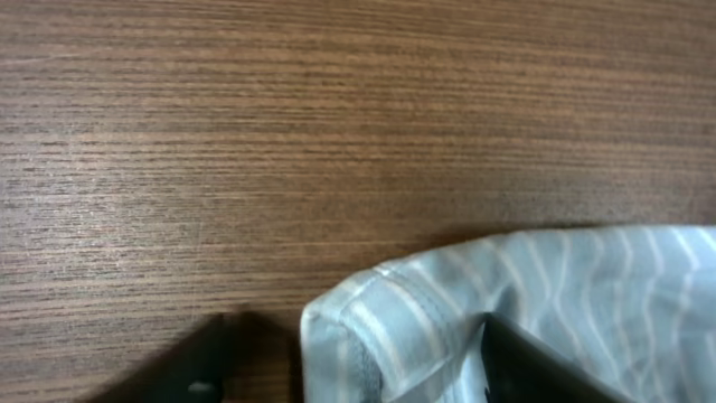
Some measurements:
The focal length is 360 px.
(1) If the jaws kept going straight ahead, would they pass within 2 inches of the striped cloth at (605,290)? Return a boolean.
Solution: False
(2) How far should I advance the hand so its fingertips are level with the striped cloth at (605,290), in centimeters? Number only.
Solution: 1.8
